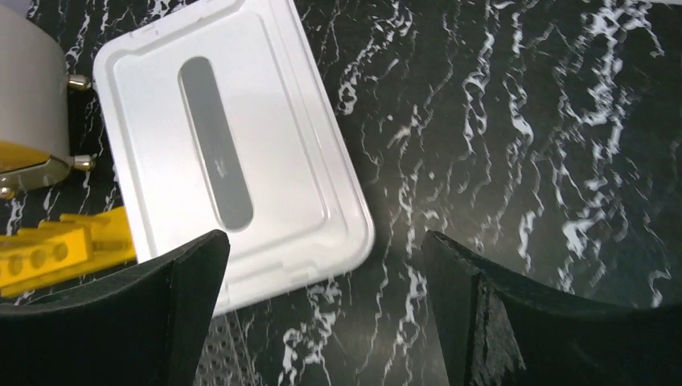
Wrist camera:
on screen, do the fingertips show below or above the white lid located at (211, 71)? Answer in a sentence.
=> The fingertips appear below the white lid located at (211, 71) in the photo.
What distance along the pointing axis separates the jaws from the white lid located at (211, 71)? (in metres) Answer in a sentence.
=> Measured along the approach axis, the fingertips are short of the white lid by 0.213 meters.
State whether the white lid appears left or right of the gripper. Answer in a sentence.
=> Relative to my fingers, the white lid is on my left.
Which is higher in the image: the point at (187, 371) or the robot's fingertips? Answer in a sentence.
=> In the image, the robot's fingertips appear higher than the point at (187, 371).
